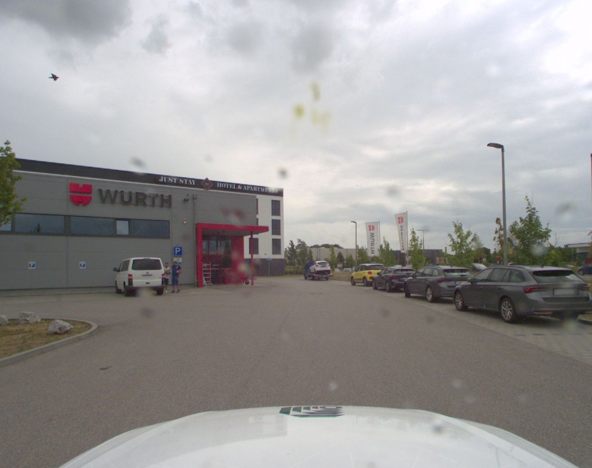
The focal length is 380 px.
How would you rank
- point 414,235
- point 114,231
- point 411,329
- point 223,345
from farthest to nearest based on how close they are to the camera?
point 414,235 → point 114,231 → point 411,329 → point 223,345

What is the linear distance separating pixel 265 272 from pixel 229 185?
1469cm

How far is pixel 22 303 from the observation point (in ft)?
53.4

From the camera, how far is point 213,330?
8990 mm

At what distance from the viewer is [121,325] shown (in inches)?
400

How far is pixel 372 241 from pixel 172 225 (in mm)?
25247

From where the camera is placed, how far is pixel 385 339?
7477mm

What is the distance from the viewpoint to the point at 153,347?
712 centimetres

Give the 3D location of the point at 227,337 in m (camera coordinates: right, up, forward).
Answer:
(-1.45, -2.19, 8.07)

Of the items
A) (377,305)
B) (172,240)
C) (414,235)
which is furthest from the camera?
(414,235)

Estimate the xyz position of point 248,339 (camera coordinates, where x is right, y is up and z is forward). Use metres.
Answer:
(-0.97, -2.15, 7.78)

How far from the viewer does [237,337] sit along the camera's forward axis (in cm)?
809

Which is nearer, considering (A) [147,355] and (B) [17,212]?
(A) [147,355]

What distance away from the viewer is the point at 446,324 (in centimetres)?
946

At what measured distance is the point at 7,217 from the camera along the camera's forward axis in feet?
31.2

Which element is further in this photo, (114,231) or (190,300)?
(114,231)

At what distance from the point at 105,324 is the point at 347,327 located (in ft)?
21.3

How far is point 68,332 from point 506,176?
14728mm

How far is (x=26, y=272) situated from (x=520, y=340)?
79.2 ft

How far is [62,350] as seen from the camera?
7114 millimetres

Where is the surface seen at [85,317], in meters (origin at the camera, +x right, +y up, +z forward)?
(-6.55, -2.59, 11.97)

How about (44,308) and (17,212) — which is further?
(44,308)

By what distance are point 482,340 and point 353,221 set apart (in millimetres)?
31650
